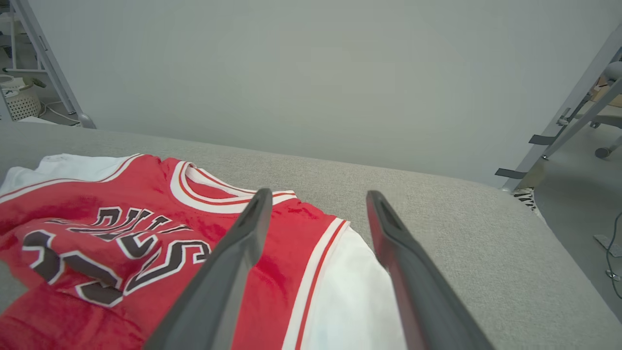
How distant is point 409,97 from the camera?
18.69 inches

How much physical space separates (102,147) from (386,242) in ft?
1.481

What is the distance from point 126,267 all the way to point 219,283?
13.9cm

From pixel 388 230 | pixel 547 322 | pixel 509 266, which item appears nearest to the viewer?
pixel 388 230

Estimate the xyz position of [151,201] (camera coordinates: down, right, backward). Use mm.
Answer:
(29, -167, -248)

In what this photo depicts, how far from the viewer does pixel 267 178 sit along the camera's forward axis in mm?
331

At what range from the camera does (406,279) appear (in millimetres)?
68

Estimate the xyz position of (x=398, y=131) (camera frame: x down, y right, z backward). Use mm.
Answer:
(-95, 193, -523)

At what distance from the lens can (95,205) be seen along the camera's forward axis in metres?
0.230

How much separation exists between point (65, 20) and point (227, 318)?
0.809 meters

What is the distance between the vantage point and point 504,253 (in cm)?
26.6

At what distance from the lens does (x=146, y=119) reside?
0.647 meters

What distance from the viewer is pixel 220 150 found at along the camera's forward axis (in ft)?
1.284

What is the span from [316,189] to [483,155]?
42.6cm

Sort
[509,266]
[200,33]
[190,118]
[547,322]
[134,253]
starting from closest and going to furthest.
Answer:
[134,253] → [547,322] → [509,266] → [200,33] → [190,118]

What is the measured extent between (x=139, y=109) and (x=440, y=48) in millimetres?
723

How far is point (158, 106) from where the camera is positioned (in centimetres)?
61.2

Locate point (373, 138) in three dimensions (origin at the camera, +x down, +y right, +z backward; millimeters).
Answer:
(-82, 144, -545)

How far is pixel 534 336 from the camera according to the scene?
19.8 centimetres

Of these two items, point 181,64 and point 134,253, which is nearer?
point 134,253

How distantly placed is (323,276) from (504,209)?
0.973ft

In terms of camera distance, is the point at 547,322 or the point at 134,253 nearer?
the point at 134,253
